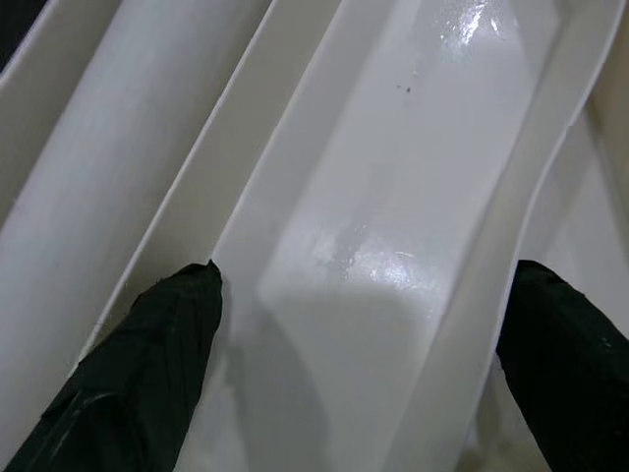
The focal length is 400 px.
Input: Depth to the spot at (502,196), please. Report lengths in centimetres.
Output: 10.5 cm
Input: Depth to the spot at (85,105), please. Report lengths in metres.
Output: 0.103 m
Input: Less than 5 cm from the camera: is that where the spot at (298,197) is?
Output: No
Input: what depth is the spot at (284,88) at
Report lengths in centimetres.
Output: 11.3 cm
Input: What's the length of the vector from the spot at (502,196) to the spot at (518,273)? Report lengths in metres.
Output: 0.027 m
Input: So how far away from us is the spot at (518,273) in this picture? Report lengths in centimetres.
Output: 8.6 cm
